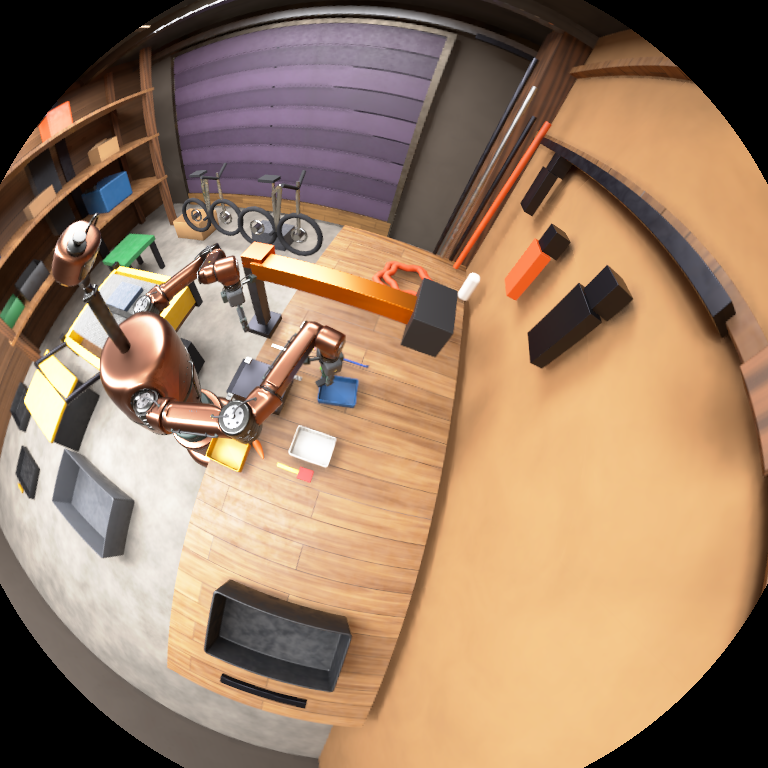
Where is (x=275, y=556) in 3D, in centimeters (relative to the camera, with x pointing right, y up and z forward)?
(-43.4, -69.0, 82.2)

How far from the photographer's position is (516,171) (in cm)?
100.0

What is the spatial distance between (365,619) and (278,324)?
1454 mm

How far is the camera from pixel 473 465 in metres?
1.019

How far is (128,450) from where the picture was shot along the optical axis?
4.474 ft

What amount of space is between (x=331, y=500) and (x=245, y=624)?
2.354ft

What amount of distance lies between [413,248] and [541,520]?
186.6 cm

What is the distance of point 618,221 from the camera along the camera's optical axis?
0.443 meters

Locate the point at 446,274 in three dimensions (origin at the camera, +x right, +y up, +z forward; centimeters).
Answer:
(44.7, 78.4, 171.9)

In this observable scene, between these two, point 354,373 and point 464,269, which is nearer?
point 354,373

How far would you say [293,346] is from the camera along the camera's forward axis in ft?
2.334

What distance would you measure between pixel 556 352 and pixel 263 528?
119.5 cm

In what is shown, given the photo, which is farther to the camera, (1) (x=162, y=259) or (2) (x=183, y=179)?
(2) (x=183, y=179)

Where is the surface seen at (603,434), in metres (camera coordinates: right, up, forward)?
(0.503, -0.116, 0.441)

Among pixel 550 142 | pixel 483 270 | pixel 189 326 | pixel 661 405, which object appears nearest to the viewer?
pixel 661 405

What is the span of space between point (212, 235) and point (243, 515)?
3.387 meters

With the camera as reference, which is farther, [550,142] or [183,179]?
[183,179]

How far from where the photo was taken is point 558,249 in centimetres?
70.0

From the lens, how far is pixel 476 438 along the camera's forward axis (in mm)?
1081

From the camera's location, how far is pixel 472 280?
1452 mm

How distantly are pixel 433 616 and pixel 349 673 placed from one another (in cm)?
49.5

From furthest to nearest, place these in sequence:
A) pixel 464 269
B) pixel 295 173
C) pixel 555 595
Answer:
pixel 295 173
pixel 464 269
pixel 555 595

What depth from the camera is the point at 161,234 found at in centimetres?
236.0
